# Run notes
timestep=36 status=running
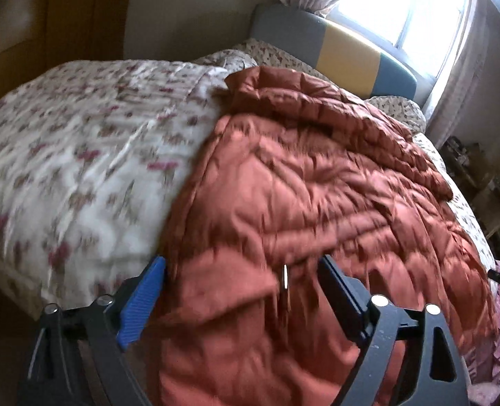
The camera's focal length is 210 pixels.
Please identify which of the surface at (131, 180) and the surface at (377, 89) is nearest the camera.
The surface at (131, 180).

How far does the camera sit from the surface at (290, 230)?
5.6 in.

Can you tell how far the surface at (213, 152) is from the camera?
7.1 in.

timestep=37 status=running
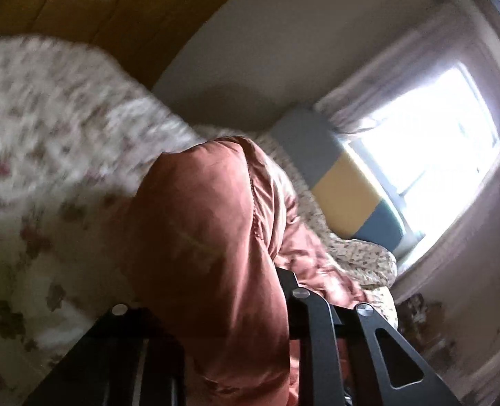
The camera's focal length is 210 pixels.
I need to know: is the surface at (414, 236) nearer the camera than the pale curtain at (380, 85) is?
No.

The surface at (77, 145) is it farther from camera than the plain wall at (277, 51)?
No.

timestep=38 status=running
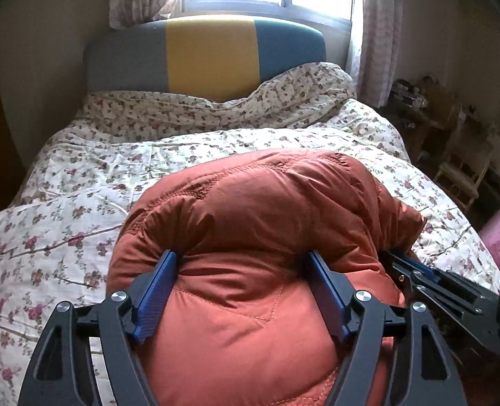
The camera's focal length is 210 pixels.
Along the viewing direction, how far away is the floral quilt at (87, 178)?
15.7 in.

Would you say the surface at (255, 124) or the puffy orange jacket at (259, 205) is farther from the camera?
The surface at (255, 124).

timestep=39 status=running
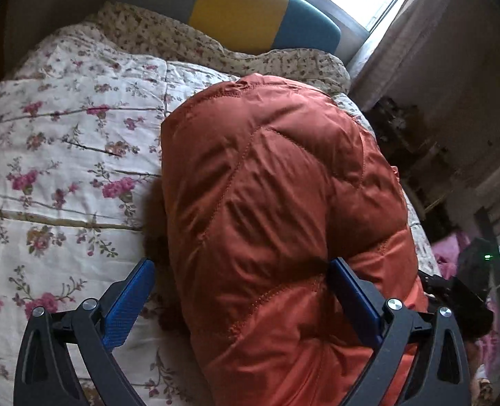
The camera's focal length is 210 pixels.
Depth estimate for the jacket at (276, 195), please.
3.9 in.

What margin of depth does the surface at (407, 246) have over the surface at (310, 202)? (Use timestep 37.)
13.7 in.

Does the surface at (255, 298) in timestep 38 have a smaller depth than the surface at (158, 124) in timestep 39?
Yes.

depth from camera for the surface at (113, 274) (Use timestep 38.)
4.1 in.

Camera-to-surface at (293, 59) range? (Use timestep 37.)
45.6 in.

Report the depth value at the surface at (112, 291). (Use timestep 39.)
2.8 in.

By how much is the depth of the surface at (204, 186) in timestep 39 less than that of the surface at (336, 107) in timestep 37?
39.0 in.

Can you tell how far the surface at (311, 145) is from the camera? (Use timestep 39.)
4.4 in.

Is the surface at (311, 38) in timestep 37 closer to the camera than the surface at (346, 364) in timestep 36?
No.

